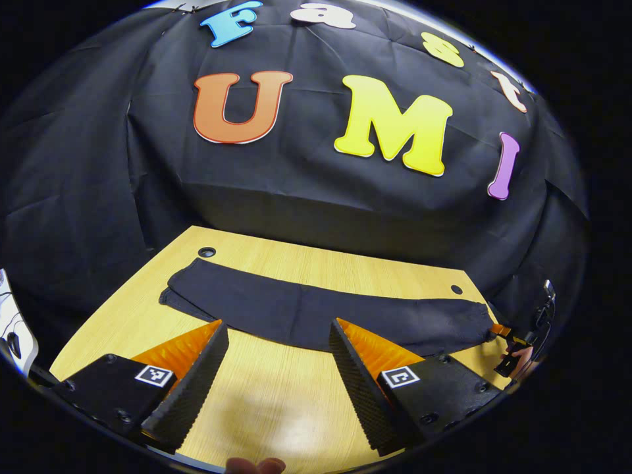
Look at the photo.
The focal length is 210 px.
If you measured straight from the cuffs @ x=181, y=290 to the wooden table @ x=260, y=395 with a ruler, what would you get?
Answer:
29.2 cm
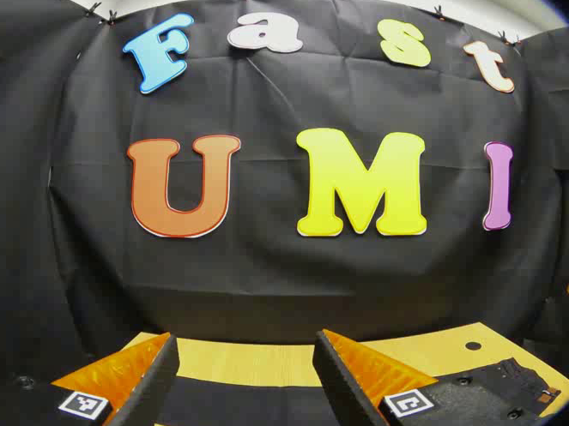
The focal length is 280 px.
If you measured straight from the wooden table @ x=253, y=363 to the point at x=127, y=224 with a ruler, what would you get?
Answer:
52.6 cm
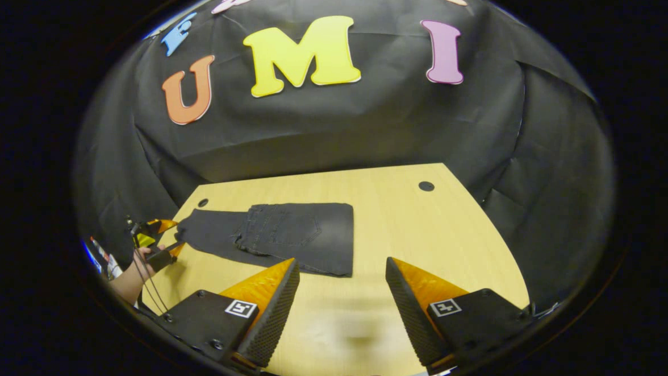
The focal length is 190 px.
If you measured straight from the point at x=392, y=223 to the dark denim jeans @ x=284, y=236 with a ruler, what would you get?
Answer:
27.5 cm
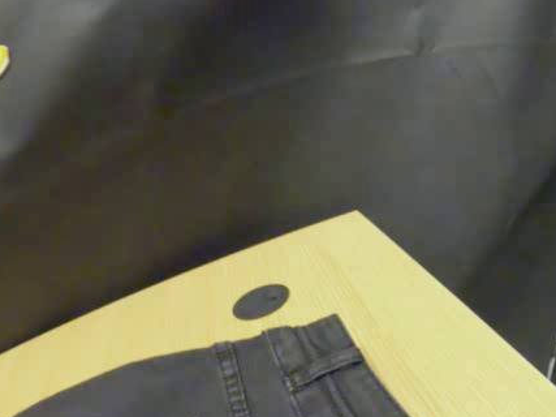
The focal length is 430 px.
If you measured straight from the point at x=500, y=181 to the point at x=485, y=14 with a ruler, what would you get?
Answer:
26.5 cm
